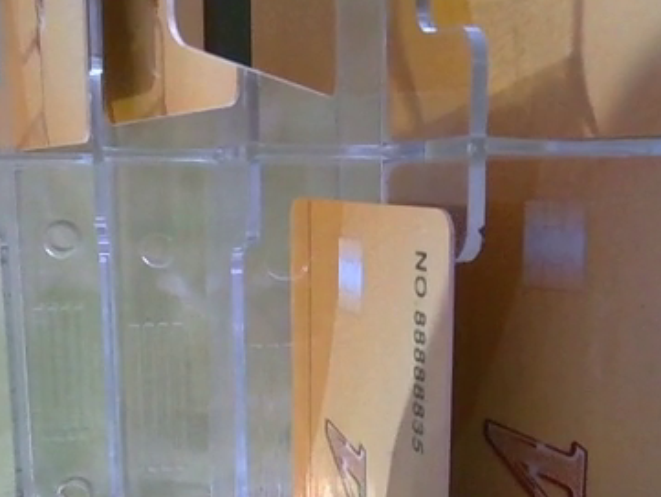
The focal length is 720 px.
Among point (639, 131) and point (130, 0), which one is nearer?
point (639, 131)

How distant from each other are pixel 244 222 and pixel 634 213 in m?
0.108

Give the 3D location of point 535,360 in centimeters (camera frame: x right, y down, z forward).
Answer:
(2.7, 1.4, 9.1)

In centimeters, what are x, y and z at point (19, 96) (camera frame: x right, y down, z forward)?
(-6.5, -3.2, 15.4)

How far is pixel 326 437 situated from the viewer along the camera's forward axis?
11.3 centimetres

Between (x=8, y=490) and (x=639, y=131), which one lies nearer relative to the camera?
(x=639, y=131)

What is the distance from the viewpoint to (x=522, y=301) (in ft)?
0.301

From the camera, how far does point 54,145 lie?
0.450ft

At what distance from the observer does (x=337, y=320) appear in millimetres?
108

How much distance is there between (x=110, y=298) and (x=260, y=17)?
96mm

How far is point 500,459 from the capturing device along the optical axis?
0.096 metres

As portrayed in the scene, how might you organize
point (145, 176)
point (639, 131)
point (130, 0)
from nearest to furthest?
point (639, 131), point (130, 0), point (145, 176)

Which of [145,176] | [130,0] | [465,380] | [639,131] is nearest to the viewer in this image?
[639,131]

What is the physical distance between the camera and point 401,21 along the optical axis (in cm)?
10.2

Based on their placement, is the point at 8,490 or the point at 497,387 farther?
the point at 8,490

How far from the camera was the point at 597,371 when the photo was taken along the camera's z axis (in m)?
0.084

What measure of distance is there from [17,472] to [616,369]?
5.84 inches

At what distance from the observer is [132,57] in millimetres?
128

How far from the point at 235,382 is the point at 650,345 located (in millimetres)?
117

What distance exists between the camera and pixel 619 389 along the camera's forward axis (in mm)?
81

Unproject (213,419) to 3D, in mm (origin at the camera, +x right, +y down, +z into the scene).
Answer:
(-29, 42, 177)

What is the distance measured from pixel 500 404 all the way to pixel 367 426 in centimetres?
1.9
